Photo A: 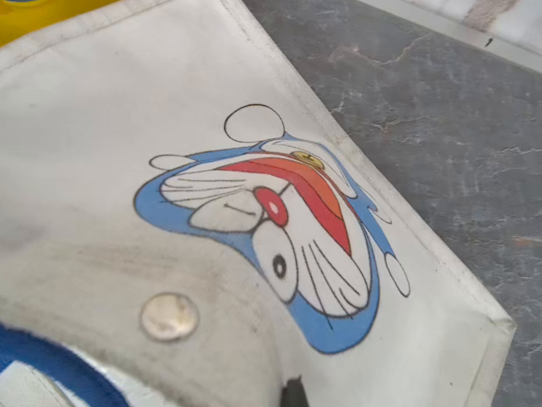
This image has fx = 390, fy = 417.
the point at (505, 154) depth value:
392 mm
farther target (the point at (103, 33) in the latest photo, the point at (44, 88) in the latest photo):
the point at (103, 33) in the latest photo
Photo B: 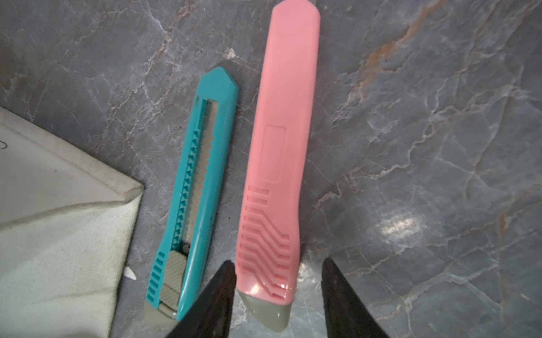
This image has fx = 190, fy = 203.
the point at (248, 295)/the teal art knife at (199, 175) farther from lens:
the teal art knife at (199, 175)
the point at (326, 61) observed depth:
96 mm
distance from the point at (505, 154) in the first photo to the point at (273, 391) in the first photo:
395 mm
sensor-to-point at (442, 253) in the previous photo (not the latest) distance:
346 mm
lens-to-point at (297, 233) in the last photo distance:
95 mm
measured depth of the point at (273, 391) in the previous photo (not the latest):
84 mm
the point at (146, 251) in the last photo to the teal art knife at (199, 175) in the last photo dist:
76 mm
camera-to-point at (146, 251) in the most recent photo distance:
138 mm
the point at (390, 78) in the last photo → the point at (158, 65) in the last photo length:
132 mm
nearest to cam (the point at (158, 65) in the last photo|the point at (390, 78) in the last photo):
the point at (390, 78) in the last photo
